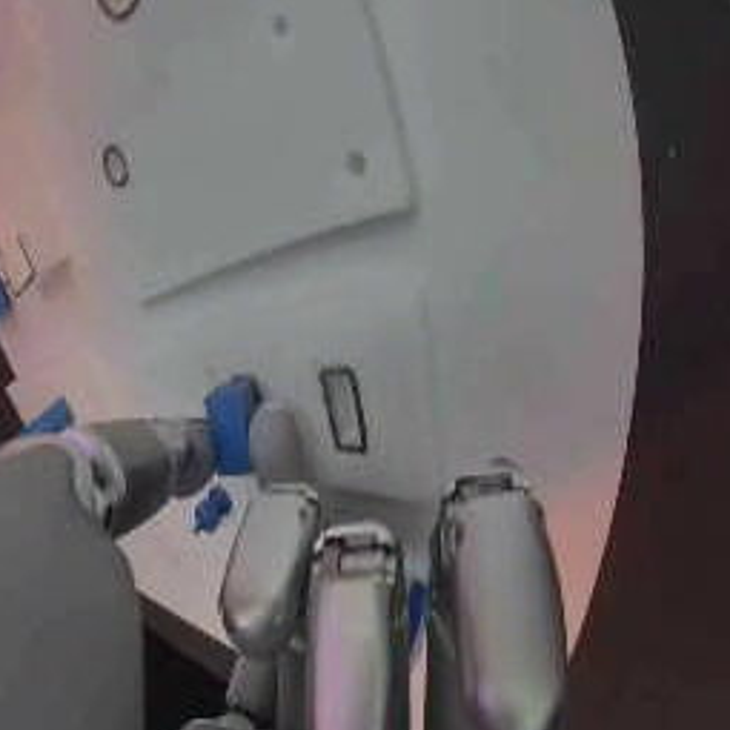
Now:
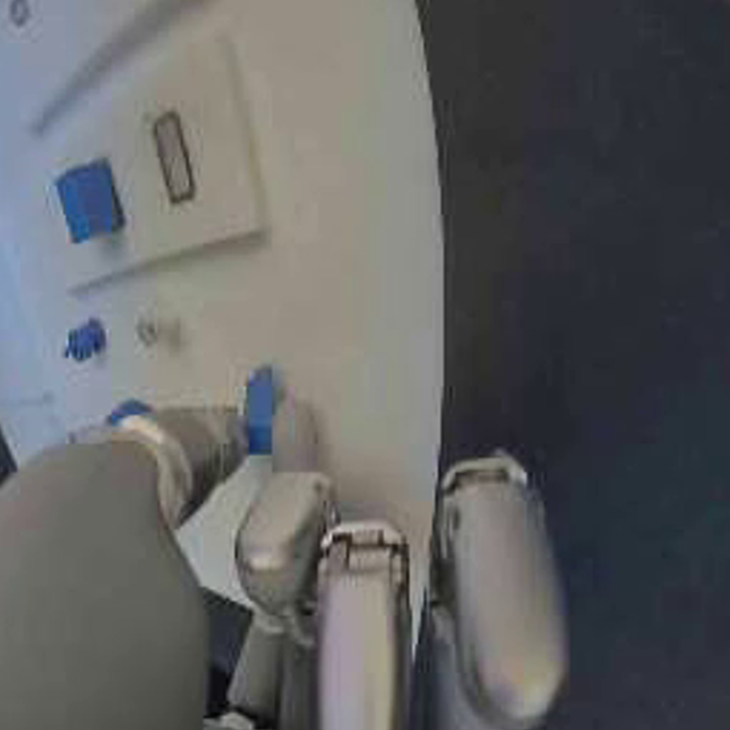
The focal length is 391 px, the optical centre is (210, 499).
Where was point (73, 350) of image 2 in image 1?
[201, 525]
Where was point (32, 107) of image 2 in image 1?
[144, 285]
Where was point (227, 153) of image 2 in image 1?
[412, 424]
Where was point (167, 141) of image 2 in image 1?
[338, 390]
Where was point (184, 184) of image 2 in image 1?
[356, 436]
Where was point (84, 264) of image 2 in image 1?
hidden
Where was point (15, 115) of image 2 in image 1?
[115, 279]
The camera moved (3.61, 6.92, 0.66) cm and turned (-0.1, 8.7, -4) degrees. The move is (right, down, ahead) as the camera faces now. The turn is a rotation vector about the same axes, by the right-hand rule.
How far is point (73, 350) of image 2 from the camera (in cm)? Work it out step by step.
Same point in image 1: (201, 525)
Lens distortion: too large to triangulate
Depth by eye ≈ 18.2 cm
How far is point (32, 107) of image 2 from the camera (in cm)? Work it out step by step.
Same point in image 1: (144, 285)
Lens distortion: too large to triangulate
Depth by eye ≈ 12.6 cm
